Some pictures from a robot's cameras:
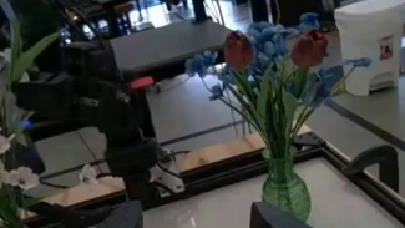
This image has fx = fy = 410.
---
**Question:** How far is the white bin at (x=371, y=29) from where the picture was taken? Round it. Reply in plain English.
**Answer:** From where the picture was taken, the white bin at (x=371, y=29) is about 10 feet away.

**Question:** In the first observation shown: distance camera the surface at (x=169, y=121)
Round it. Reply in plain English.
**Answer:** From where the picture was taken, the surface at (x=169, y=121) is about 11 feet away.

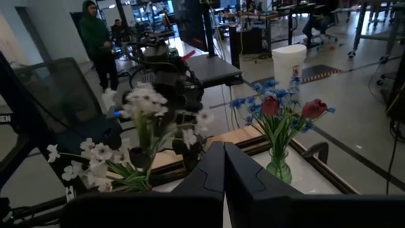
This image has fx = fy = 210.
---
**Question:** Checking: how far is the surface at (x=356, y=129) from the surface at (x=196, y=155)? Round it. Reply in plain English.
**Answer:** As the crow flies, the surface at (x=356, y=129) to the surface at (x=196, y=155) is 7 feet.

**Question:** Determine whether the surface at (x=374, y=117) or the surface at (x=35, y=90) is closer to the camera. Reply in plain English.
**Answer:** Of the surface at (x=35, y=90) and the surface at (x=374, y=117), the one nearer the lens is the surface at (x=35, y=90).

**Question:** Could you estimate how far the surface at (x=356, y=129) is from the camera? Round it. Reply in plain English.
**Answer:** The surface at (x=356, y=129) is at a depth of 7 feet.

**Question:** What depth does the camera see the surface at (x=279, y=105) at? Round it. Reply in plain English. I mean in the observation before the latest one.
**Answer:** Looking through the camera, the surface at (x=279, y=105) is about 2 feet away.

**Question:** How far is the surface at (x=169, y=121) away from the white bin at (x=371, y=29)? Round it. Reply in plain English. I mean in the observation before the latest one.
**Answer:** The distance separating the surface at (x=169, y=121) and the white bin at (x=371, y=29) is roughly 5 feet.

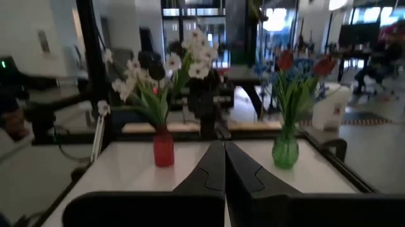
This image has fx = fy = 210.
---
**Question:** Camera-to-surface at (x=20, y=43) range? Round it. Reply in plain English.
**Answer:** Measured from the camera, the surface at (x=20, y=43) is 13 feet away.

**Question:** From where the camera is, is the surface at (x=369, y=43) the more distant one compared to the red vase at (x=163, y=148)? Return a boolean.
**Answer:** True

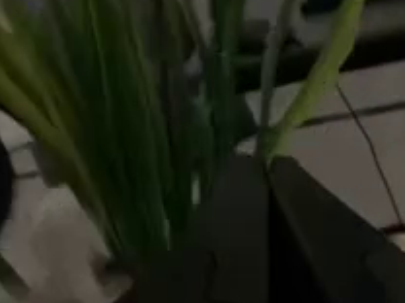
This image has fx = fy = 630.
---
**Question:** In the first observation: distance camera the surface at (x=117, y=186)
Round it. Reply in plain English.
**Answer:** The image puts the surface at (x=117, y=186) at a depth of 3 feet.

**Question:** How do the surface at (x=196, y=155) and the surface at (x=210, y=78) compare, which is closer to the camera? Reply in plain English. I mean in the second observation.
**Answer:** Comparing the surface at (x=196, y=155) and the surface at (x=210, y=78), the smaller distance from the camera belongs to the surface at (x=196, y=155).

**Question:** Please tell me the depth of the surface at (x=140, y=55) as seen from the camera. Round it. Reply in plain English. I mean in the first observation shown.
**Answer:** The distance from the camera to the surface at (x=140, y=55) is 4 feet.

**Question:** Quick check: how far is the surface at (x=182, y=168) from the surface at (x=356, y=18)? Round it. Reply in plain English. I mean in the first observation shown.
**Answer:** Measured in 3D, the distance from the surface at (x=182, y=168) to the surface at (x=356, y=18) is 8 feet.

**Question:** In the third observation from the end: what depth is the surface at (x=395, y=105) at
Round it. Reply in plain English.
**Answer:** Measured from the camera, the surface at (x=395, y=105) is 7 feet away.

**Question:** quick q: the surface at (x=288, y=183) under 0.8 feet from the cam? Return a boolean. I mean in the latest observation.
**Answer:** True

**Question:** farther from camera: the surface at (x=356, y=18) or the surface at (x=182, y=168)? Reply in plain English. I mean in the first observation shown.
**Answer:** Of the surface at (x=356, y=18) and the surface at (x=182, y=168), the more remote from the camera is the surface at (x=356, y=18).

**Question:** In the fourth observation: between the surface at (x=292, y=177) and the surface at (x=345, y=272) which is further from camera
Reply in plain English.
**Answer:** Comparing how far the surface at (x=292, y=177) and the surface at (x=345, y=272) are from the camera, the farther is the surface at (x=292, y=177).

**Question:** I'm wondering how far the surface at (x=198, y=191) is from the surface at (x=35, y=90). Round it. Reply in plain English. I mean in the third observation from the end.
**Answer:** Taking depth into account, the surface at (x=35, y=90) and the surface at (x=198, y=191) are 7 feet apart.

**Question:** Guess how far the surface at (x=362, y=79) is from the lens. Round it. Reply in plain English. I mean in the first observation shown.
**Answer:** The distance from the camera to the surface at (x=362, y=79) is 10 feet.

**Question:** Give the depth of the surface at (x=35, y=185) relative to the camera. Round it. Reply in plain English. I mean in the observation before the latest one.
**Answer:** The camera depth at the surface at (x=35, y=185) is 2 feet.

